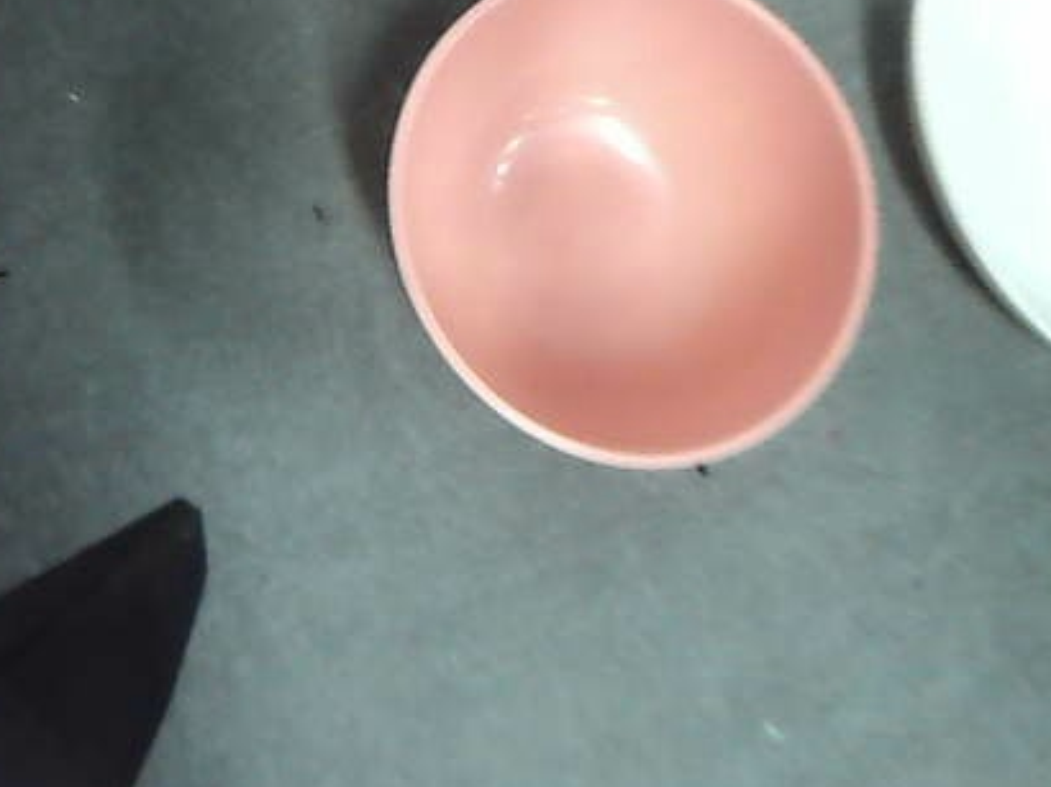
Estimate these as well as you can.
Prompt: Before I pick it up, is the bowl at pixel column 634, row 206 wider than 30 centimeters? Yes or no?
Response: No.

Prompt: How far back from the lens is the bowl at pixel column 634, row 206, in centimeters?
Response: 32.7

